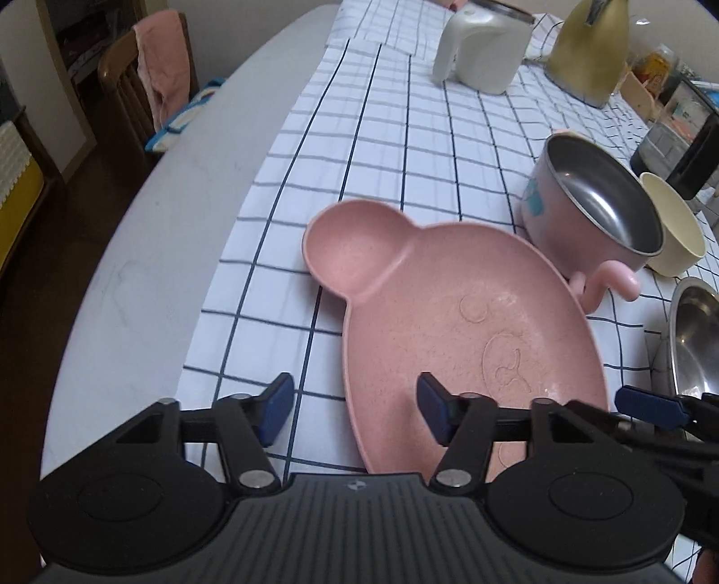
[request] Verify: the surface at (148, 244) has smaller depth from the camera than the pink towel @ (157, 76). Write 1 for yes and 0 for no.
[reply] 1
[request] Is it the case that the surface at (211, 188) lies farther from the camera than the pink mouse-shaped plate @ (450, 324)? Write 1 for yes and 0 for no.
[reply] 1
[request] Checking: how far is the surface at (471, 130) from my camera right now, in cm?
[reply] about 32 centimetres
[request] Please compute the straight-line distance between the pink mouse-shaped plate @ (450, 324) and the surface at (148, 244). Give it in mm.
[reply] about 226 millimetres
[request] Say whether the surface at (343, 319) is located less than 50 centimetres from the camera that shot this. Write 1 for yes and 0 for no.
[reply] 1
